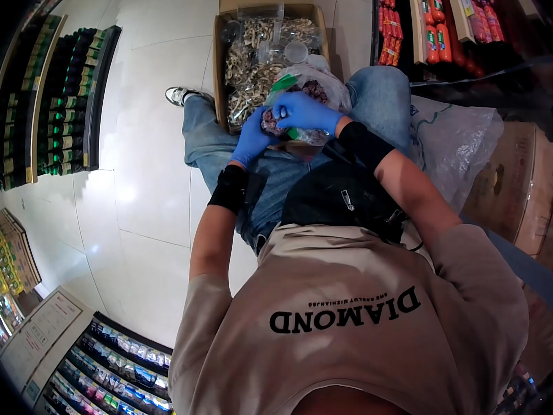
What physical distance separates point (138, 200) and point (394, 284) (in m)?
1.40

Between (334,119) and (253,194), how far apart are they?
23.6 centimetres

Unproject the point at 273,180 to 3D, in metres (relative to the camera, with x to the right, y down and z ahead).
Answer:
(-0.007, -0.063, 0.494)

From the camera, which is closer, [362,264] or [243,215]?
[362,264]

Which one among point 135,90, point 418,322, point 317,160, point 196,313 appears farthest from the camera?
point 135,90

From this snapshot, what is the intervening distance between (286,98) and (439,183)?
383 millimetres

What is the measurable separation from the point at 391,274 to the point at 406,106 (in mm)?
409

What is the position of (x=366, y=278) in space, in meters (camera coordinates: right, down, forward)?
(0.122, 0.097, 0.262)

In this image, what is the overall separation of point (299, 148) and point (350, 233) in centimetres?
68.5

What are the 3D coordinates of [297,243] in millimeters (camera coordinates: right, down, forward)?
(35, 62, 363)

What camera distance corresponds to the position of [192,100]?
2.517 ft

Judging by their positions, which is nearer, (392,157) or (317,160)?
(392,157)

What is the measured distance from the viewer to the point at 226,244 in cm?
41.6

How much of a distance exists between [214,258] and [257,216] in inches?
5.91

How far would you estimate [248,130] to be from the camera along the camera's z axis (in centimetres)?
50.1

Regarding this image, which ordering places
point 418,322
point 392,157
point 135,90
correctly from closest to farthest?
point 418,322 < point 392,157 < point 135,90

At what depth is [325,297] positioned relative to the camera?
25.7cm

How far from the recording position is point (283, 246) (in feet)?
1.24

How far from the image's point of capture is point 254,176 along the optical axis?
0.49 meters

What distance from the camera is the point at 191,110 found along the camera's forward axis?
0.72 meters

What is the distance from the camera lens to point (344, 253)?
312 millimetres

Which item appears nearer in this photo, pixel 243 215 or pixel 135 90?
pixel 243 215

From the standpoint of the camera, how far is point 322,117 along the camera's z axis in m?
0.40
